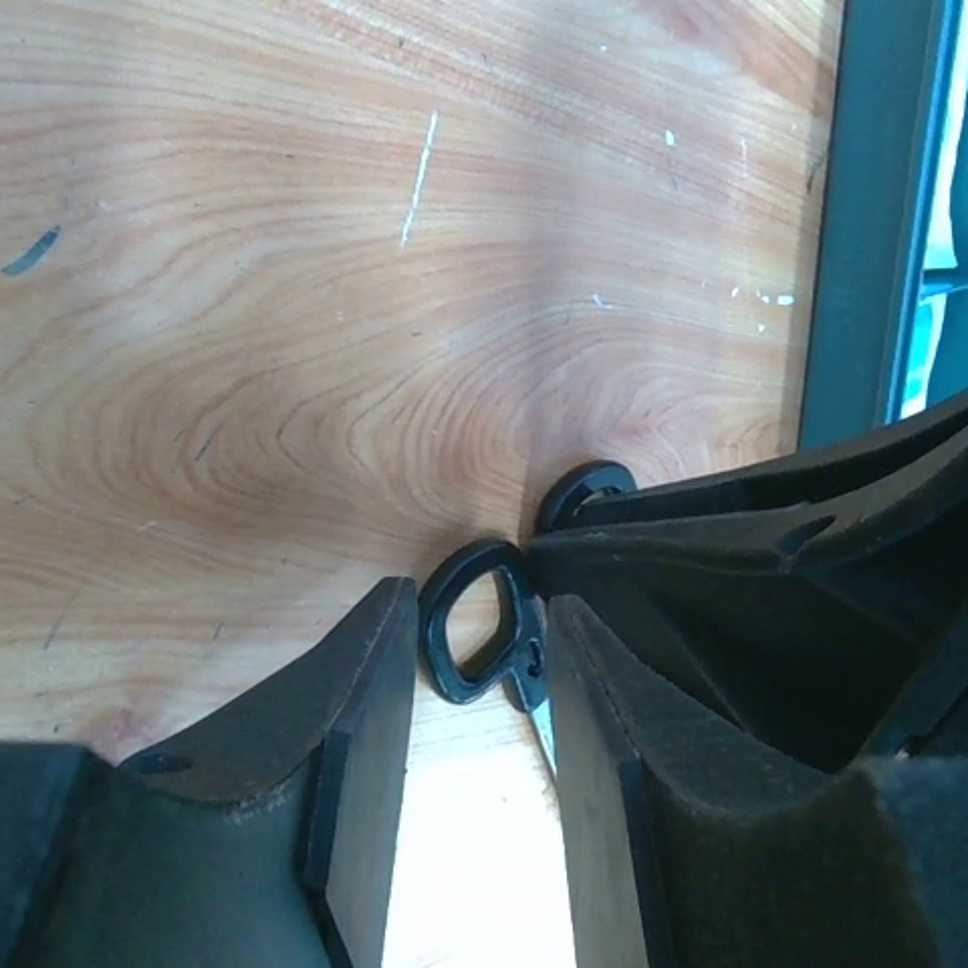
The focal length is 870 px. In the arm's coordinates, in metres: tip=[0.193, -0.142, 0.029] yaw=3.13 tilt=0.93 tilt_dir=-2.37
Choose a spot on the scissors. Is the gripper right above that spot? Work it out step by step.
Scissors: pixel (511, 660)
Spot straight below the gripper: (392, 564)
Error right in the image ≈ 0.030 m
Error up in the image ≈ -0.030 m
Image right, in the arm's axes = (cos(yaw), sin(yaw)) = (cos(3.13), sin(3.13)) = (-1.000, 0.012)
Image up, in the arm's axes = (-sin(yaw), cos(yaw)) = (-0.012, -1.000)
Move = error right * image right + error up * image up = 0.030 * (-1.000, 0.012) + (-0.030) * (-0.012, -1.000) = (-0.030, 0.030) m
Goal = tip + move = (0.193, -0.142) + (-0.030, 0.030) = (0.163, -0.112) m
Length of the move = sqrt((-0.030)^2 + 0.030^2) = 0.042 m
Lined up (within 0.02 m)? 0.042 >= 0.02, so no
